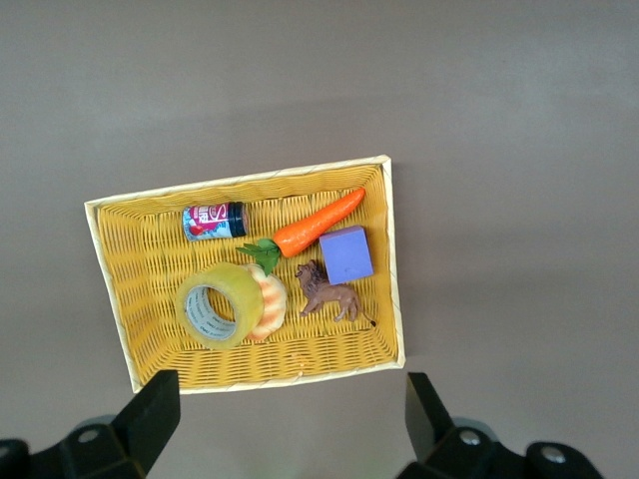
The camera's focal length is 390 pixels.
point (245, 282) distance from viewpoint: 0.516 m
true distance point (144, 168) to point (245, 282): 0.218 m
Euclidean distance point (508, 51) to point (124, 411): 0.594 m
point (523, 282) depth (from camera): 0.580 m
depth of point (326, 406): 0.616 m
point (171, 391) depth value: 0.143 m
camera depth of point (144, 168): 0.540 m
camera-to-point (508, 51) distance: 0.517 m
